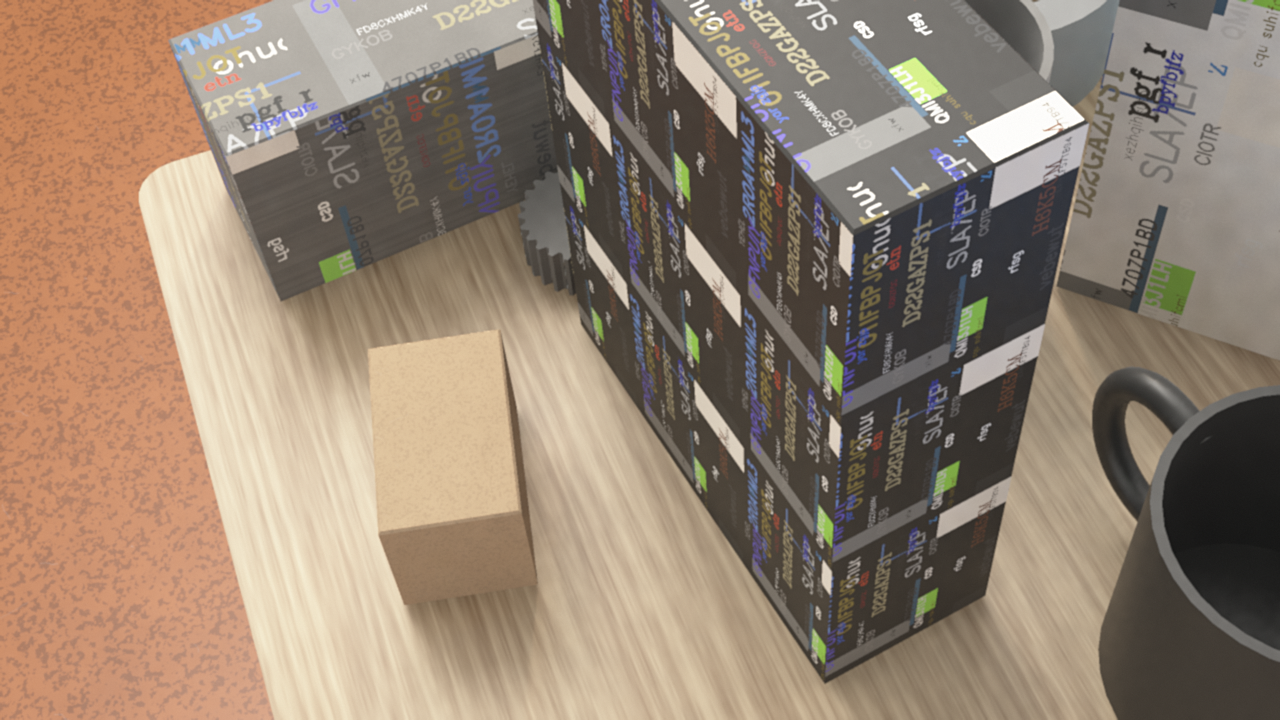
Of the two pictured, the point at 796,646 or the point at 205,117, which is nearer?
the point at 796,646

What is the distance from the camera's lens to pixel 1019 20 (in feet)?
1.78

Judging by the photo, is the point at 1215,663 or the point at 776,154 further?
the point at 1215,663

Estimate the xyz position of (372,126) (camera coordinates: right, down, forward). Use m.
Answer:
(-0.090, -0.078, 0.565)

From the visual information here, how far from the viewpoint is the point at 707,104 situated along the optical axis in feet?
1.25

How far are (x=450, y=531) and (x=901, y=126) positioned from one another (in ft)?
0.68

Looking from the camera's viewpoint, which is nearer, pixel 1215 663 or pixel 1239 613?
pixel 1215 663

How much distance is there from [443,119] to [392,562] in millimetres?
160

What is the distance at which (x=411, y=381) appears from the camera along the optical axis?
0.53m

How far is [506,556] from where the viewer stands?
516 mm

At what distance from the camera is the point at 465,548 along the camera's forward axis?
508 millimetres

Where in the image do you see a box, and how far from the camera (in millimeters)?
(449, 468), 507 millimeters

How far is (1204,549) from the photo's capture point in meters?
0.52

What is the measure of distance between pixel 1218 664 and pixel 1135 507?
0.09 metres

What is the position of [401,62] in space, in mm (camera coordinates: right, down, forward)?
(-80, -100, 565)

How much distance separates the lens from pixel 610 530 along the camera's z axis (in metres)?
0.54

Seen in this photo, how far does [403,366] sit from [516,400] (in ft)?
0.19

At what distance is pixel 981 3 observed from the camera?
552mm
